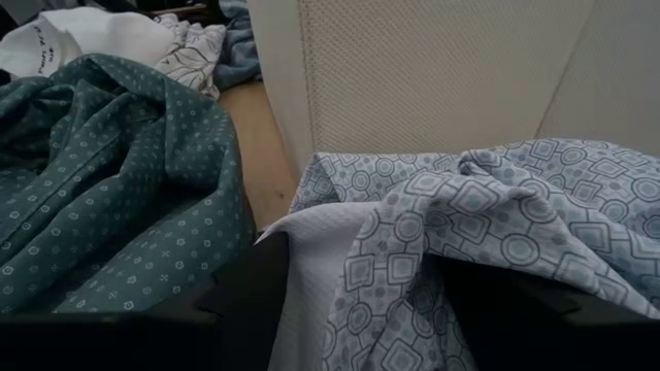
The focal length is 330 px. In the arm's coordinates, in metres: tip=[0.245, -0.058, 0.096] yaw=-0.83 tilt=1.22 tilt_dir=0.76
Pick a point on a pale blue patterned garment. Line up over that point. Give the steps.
Pale blue patterned garment: pixel (537, 207)
Spot straight below the gripper: (366, 243)
Gap right in the picture ~ 0.033 m
Gap up in the picture ~ -0.022 m (measured parallel to the ground, though from here the point appears above the landing spot)
Picture right, in the arm's axes = (cos(yaw), sin(yaw)) = (cos(-0.83), sin(-0.83)) = (0.675, -0.738)
Picture up, in the arm's axes = (-sin(yaw), cos(yaw)) = (0.738, 0.675)
Move = gap right * picture right + gap up * picture up = 0.033 * (0.675, -0.738) + (-0.022) * (0.738, 0.675) = (0.006, -0.039) m
Target = tip + move = (0.245, -0.058) + (0.006, -0.039) = (0.251, -0.097) m
Length of the move = sqrt(0.006**2 + (-0.039)**2) = 0.039 m
Lined up before moving (within 0.02 m)? 0.039 >= 0.02, so no
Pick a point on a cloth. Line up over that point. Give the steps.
Cloth: pixel (127, 220)
Spot straight below the gripper: (366, 243)
Gap right in the picture ~ -0.129 m
Gap up in the picture ~ 0.057 m
Picture right, in the arm's axes = (cos(yaw), sin(yaw)) = (cos(-0.83), sin(-0.83)) = (0.675, -0.738)
Picture up, in the arm's axes = (-sin(yaw), cos(yaw)) = (0.738, 0.675)
Move = gap right * picture right + gap up * picture up = -0.129 * (0.675, -0.738) + 0.057 * (0.738, 0.675) = (-0.045, 0.134) m
Target = tip + move = (0.245, -0.058) + (-0.045, 0.134) = (0.200, 0.076) m
Length of the move = sqrt((-0.045)**2 + 0.134**2) = 0.141 m
Lined up before moving (within 0.02 m)? 0.141 >= 0.02, so no
